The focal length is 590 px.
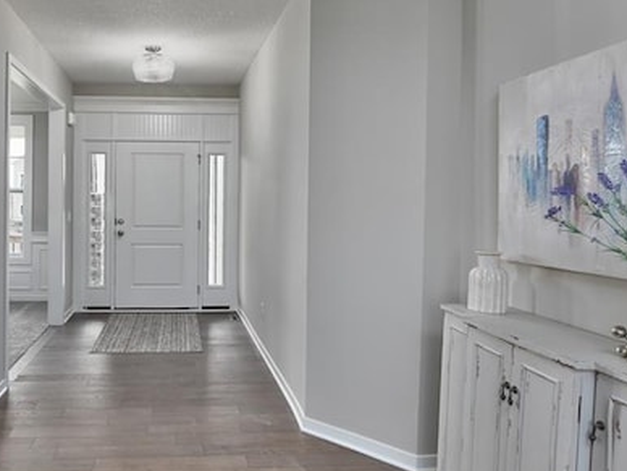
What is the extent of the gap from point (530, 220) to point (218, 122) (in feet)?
16.3

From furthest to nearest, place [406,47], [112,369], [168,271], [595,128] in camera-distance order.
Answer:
[168,271]
[112,369]
[406,47]
[595,128]

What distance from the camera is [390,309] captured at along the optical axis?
3.10m

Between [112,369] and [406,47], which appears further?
[112,369]

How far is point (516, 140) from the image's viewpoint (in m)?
2.47

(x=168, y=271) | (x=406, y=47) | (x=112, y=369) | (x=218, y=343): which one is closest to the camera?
(x=406, y=47)

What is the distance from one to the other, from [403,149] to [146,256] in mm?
4464

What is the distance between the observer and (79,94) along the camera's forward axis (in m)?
6.42

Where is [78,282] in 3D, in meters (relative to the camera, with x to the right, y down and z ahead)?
(-2.72, 0.55, 6.52)

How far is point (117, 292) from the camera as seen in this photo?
21.9 ft

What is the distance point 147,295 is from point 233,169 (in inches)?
70.8

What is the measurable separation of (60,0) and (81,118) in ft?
9.48

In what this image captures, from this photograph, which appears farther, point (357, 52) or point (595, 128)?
point (357, 52)

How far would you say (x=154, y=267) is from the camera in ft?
22.2

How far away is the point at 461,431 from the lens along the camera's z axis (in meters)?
2.38

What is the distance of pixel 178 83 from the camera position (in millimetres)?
6536

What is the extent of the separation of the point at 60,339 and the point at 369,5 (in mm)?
4092

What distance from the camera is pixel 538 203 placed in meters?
2.32

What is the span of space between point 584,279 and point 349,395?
150cm

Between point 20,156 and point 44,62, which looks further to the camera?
point 20,156

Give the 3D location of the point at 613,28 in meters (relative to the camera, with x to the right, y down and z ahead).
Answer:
(0.95, -0.67, 2.02)

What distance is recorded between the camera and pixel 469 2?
291 centimetres

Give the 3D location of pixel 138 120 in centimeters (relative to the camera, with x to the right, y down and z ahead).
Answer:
(-204, -133, 658)
